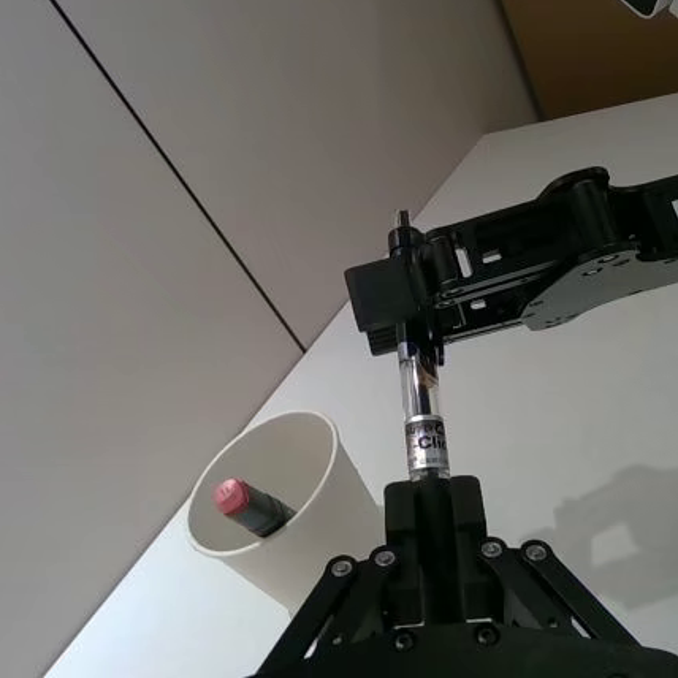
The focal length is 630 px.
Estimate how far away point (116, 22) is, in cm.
48.0
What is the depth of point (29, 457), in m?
0.424
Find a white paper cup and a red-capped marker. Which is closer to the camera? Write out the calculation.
White paper cup: pixel (293, 457), depth ≈ 34.9 cm
Red-capped marker: pixel (239, 502), depth ≈ 24.6 cm
Compare the depths: 24.6 < 34.9
Answer: red-capped marker
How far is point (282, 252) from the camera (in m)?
0.598
